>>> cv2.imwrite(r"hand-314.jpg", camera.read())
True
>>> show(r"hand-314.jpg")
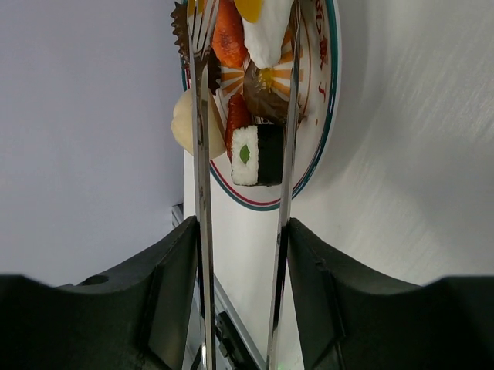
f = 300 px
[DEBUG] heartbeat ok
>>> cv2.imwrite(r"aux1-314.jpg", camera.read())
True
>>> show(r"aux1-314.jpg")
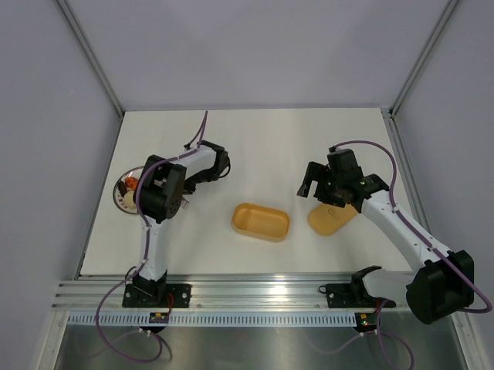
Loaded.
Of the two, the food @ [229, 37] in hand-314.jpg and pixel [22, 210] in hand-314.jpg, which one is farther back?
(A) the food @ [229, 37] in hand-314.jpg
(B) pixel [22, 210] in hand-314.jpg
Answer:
(B)
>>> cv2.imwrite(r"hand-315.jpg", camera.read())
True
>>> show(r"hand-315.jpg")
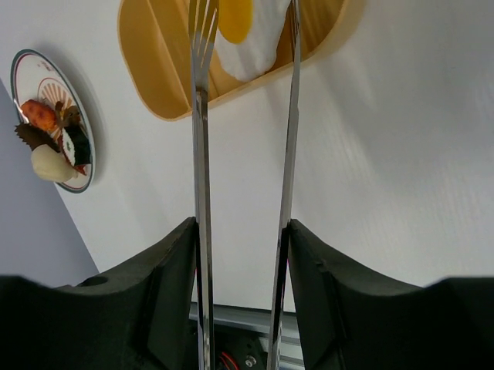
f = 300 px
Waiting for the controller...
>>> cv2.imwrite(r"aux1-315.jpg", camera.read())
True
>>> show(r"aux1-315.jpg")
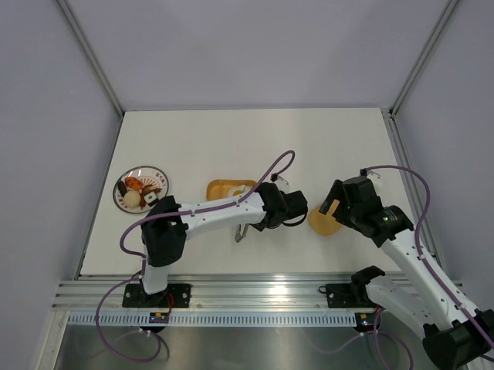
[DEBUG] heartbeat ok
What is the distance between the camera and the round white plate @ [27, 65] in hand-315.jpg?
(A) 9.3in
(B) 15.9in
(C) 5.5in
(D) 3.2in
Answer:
(B)
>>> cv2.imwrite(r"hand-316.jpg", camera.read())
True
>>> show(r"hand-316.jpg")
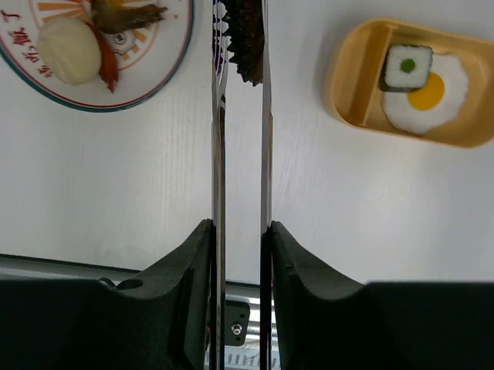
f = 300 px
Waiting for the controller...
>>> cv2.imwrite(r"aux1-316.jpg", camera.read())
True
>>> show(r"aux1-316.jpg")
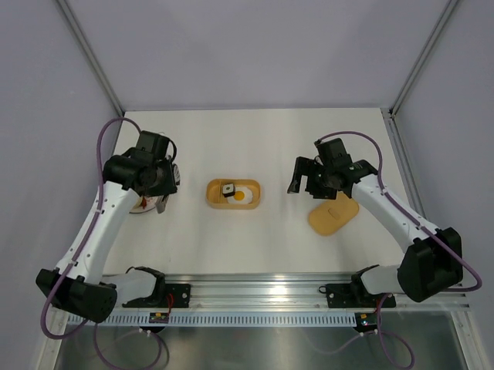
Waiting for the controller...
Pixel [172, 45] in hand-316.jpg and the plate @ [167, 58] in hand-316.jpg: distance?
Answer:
0.5in
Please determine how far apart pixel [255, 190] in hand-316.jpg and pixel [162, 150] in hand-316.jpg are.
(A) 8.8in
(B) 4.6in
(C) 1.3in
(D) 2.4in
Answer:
(B)
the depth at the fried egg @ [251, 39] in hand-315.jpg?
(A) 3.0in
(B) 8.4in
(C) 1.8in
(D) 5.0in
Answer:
(B)
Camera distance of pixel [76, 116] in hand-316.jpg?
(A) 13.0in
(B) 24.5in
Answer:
(A)
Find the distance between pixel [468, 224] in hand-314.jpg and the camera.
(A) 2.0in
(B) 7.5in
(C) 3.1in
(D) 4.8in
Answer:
(D)
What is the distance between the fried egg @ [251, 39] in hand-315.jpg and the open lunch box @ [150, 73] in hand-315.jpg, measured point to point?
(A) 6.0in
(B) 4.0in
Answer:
(B)
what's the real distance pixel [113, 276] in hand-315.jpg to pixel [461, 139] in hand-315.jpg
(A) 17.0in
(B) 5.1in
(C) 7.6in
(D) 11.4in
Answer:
(C)
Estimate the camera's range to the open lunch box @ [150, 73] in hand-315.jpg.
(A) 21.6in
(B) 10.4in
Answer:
(B)
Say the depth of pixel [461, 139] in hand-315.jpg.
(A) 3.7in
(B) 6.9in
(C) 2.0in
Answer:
(B)
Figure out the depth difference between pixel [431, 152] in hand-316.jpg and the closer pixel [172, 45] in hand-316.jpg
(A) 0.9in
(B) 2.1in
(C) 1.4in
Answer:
(B)
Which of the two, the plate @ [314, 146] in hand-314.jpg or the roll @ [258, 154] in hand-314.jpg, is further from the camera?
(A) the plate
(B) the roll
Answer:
(B)
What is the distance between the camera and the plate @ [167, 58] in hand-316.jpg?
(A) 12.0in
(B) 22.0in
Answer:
(A)
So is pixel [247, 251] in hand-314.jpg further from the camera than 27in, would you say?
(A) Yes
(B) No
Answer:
(B)
